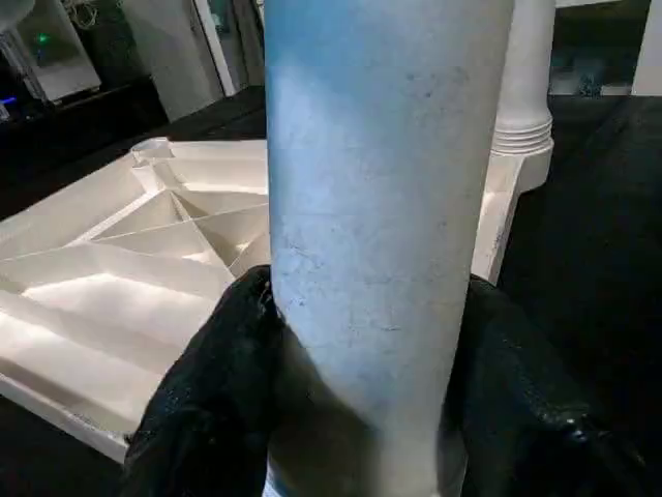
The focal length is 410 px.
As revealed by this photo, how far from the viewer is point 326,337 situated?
0.079m

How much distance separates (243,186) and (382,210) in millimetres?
439

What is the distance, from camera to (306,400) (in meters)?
0.086

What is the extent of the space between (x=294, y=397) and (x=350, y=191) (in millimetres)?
47

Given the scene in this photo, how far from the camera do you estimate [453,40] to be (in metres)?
0.062

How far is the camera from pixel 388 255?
0.234ft

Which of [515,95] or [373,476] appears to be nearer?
[373,476]

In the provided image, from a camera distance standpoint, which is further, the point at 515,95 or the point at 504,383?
the point at 515,95

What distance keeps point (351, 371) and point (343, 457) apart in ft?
0.074

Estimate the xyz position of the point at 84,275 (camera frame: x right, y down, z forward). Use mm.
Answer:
(-224, 23, 367)

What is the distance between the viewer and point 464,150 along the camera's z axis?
70 millimetres

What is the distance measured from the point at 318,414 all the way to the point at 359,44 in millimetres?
70

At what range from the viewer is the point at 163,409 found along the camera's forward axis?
6.2 centimetres

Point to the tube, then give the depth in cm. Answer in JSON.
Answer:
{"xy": [371, 207], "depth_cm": 6.9}

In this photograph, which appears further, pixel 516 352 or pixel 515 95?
pixel 515 95

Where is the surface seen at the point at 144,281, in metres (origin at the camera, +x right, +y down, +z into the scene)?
(-0.158, 0.026, 0.343)

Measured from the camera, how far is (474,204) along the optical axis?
7.6cm

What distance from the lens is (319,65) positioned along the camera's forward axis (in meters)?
0.065
